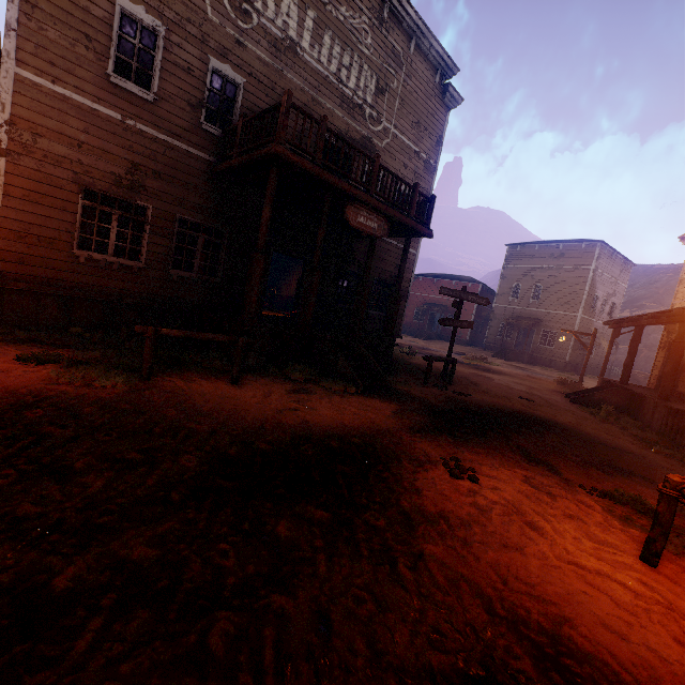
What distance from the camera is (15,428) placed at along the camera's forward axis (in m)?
3.53

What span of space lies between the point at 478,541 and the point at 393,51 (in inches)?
620

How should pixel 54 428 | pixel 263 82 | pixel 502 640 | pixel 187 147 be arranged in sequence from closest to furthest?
1. pixel 502 640
2. pixel 54 428
3. pixel 187 147
4. pixel 263 82

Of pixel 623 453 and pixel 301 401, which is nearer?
pixel 301 401

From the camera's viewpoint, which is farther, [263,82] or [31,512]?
[263,82]

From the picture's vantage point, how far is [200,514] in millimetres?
2787

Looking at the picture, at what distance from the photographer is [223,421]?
4762 mm

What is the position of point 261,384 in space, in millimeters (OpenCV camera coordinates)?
(-1653, 865, 7008)

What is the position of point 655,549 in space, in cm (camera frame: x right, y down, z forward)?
(304, 201, 333)

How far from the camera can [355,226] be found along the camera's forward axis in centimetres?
884

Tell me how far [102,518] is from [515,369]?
24.5 m

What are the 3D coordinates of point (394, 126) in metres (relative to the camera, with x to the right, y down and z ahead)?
(2.05, -8.50, 13.50)

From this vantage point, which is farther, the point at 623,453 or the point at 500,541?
the point at 623,453

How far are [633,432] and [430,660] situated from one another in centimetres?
1086

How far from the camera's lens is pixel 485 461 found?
17.1 ft

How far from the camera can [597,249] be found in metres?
28.2

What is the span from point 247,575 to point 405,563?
47.9 inches

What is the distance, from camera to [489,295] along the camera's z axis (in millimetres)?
39938

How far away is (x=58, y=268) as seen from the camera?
753cm

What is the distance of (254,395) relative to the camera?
616 cm

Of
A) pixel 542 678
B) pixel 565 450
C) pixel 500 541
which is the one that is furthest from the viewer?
pixel 565 450

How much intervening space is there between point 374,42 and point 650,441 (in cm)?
1517

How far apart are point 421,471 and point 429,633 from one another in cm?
233
